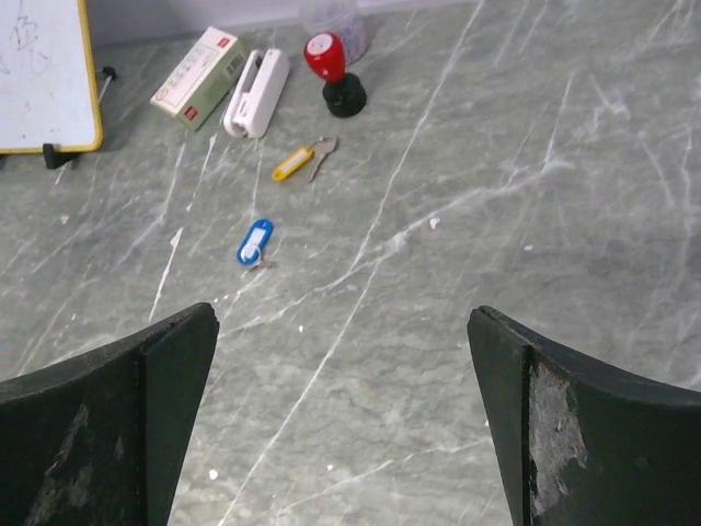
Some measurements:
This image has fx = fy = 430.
The surface at (617, 37) and the surface at (506, 335): which one is nearer to the camera?
A) the surface at (506, 335)
B) the surface at (617, 37)
Answer: A
Give the depth of the surface at (260, 109) relative to the camera.
A) 0.44 metres
B) 0.70 metres
Answer: A
From the camera, how far is the surface at (676, 138)?
A) 0.47 metres
B) 0.32 metres
Answer: B
Quick one: depth of the surface at (231, 390)?
A) 0.68 metres
B) 0.36 metres
C) 0.19 metres
Answer: B
What depth does the camera see the surface at (90, 506) at?
A) 0.05 metres
B) 0.03 metres
C) 0.08 metres
D) 0.13 metres
Answer: C
Depth of the surface at (214, 259) from the viewer?
A) 0.41 metres
B) 0.74 metres
Answer: A
Distance between the surface at (676, 138) and the surface at (617, 37) please
A) 0.07 metres
B) 0.11 metres
C) 0.05 metres
D) 0.03 metres
Answer: B
